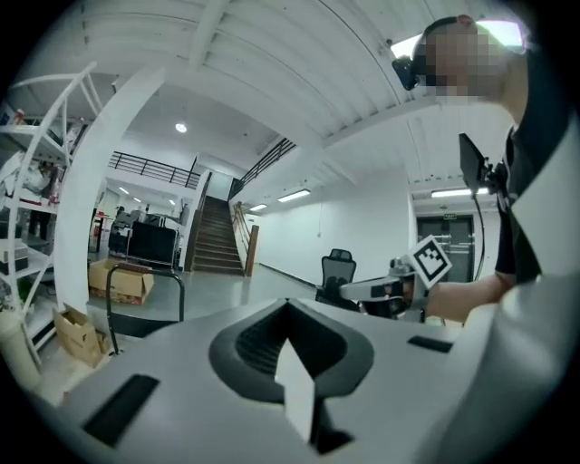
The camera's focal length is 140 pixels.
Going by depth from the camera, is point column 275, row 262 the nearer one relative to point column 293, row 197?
no
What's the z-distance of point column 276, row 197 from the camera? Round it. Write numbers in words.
four hundred seventy-five centimetres
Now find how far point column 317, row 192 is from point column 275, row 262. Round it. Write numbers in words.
two hundred sixty-one centimetres
